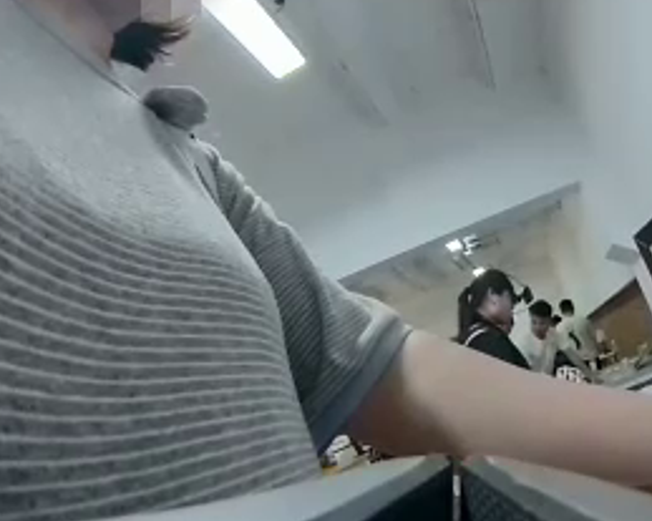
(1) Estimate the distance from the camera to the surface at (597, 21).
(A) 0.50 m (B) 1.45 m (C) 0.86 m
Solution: B
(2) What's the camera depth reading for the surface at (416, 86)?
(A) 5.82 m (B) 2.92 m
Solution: B
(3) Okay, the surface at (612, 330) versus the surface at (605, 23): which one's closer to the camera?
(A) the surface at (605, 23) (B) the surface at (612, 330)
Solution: A
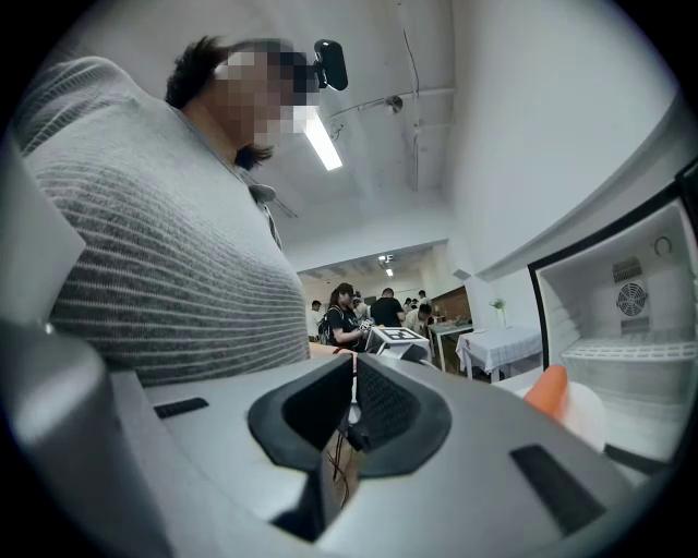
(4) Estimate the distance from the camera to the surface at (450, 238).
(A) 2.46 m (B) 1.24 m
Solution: A
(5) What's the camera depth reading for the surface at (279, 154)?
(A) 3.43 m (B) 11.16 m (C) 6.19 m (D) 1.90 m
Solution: D
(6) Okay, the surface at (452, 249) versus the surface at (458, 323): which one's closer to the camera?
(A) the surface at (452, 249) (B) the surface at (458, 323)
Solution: A
